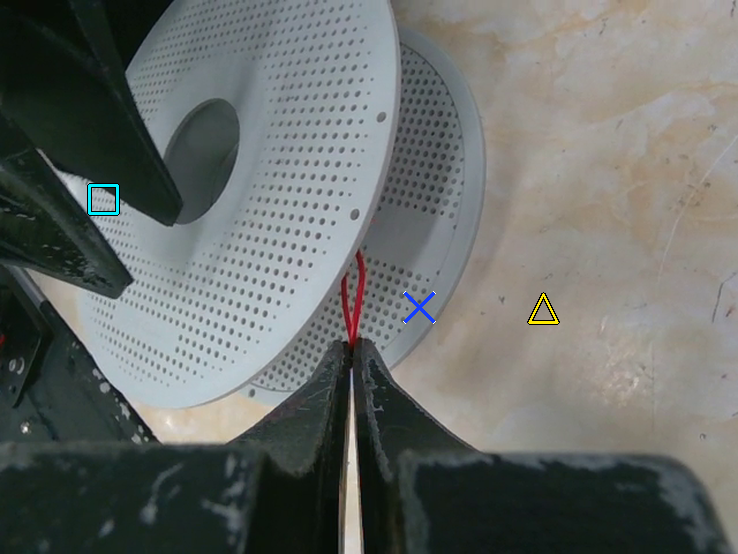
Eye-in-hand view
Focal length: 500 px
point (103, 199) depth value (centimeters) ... 24
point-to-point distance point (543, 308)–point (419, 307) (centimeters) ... 5
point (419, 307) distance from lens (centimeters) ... 20
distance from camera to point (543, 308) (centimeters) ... 17
